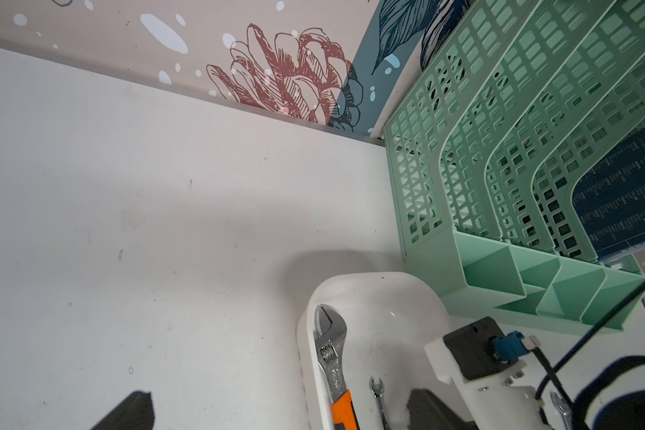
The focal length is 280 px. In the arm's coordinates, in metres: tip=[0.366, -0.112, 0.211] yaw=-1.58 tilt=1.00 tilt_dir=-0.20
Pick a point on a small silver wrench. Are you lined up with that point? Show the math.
Small silver wrench: at (383, 414)
Spot straight below the gripper: (221, 405)
Offset right in the image ≈ 0.171 m
Offset up in the image ≈ -0.008 m
Image right, in the arm's axes = (cos(yaw), sin(yaw)) = (cos(-1.58), sin(-1.58)) = (-0.009, -1.000)
Image up, in the arm's axes = (-sin(yaw), cos(yaw)) = (1.000, -0.009)
Move = offset right × image right + offset up × image up = 0.171 × (-0.009, -1.000) + (-0.008) × (1.000, -0.009) = (-0.010, -0.171) m
Target = tip + move = (0.366, -0.112) + (-0.010, -0.171) = (0.356, -0.283) m
Distance to move = √((-0.010)² + (-0.171)²) = 0.171 m
Lined up (within 0.02 m)? 0.171 ≥ 0.02, so no
